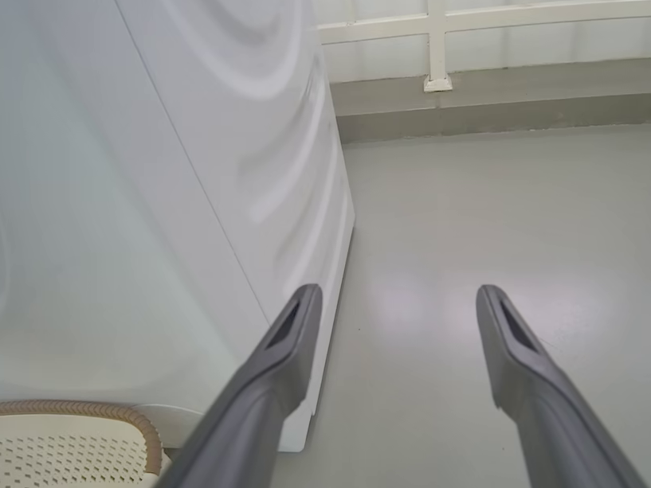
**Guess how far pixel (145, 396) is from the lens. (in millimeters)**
364 millimeters

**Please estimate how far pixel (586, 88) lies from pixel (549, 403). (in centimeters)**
107.6 centimeters

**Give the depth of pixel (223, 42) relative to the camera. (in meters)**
0.302 meters

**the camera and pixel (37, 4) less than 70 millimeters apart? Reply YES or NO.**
NO

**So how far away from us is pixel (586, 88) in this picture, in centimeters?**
87.8 centimeters

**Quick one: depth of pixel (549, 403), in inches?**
2.7 inches

